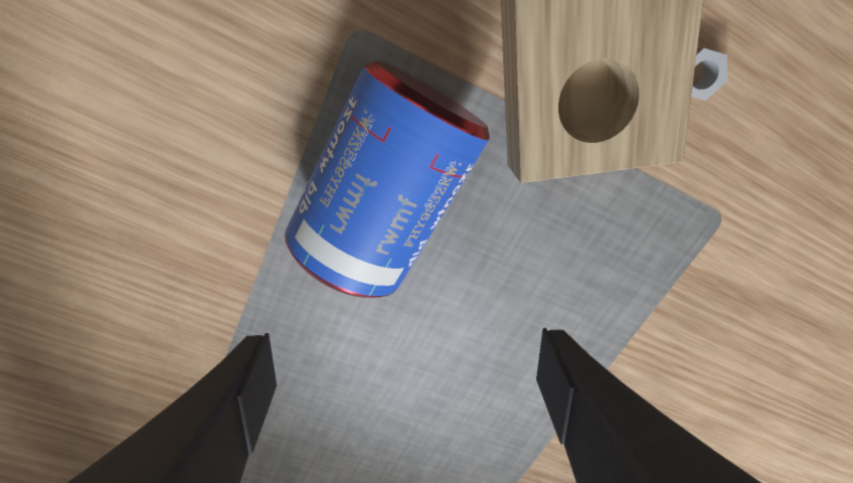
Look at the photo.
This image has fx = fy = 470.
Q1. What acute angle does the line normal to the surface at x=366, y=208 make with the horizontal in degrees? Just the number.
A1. 79

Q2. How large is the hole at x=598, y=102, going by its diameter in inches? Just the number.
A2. 1.7

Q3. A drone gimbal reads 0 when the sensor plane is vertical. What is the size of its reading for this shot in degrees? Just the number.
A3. 65

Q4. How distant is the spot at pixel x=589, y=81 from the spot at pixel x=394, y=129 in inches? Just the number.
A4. 5.2

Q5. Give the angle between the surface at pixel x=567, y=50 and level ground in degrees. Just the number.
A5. 0

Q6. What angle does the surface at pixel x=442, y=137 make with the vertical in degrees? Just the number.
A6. 76

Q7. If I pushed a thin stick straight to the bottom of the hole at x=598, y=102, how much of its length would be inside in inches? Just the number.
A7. 1.2

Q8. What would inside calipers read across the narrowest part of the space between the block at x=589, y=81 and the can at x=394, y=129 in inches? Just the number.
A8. 0.7

